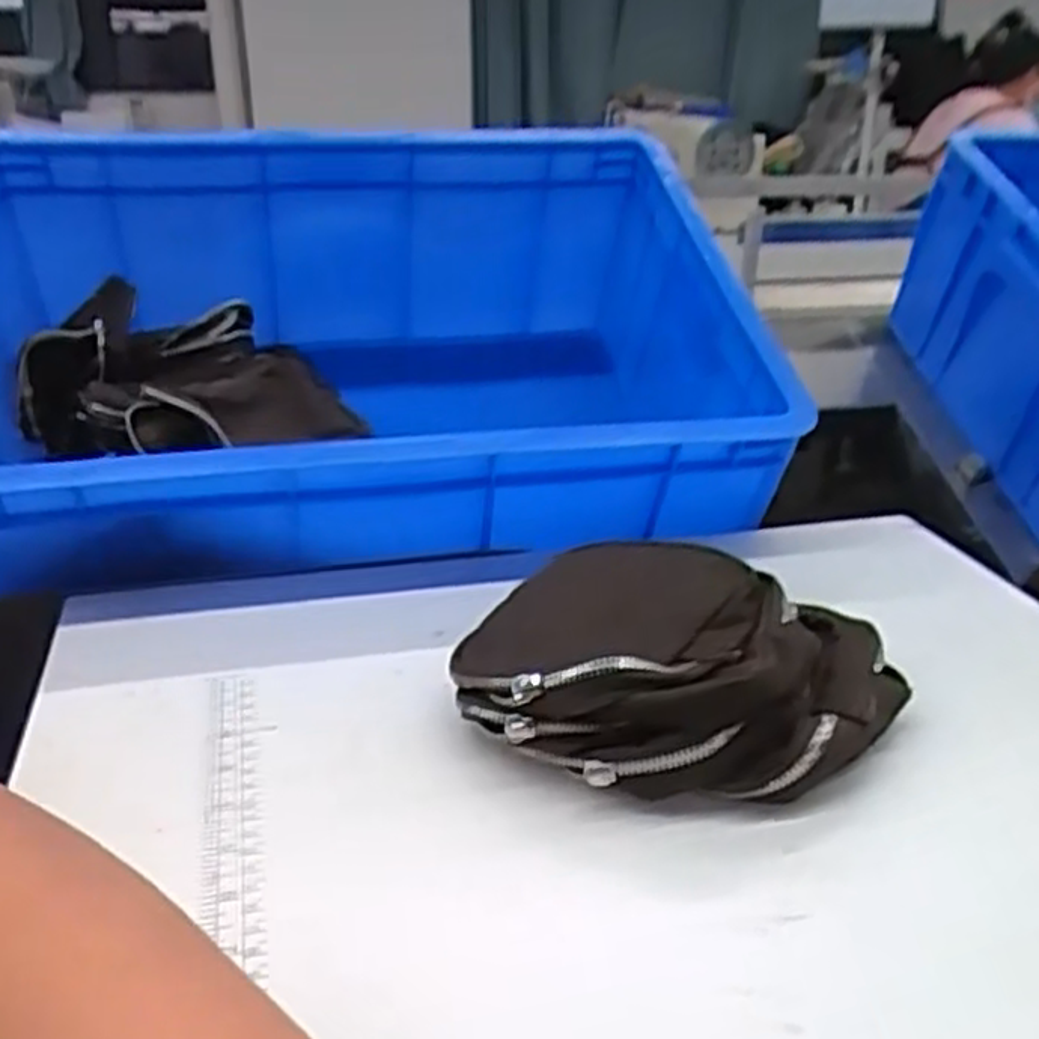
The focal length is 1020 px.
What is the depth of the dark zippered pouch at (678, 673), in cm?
46.1
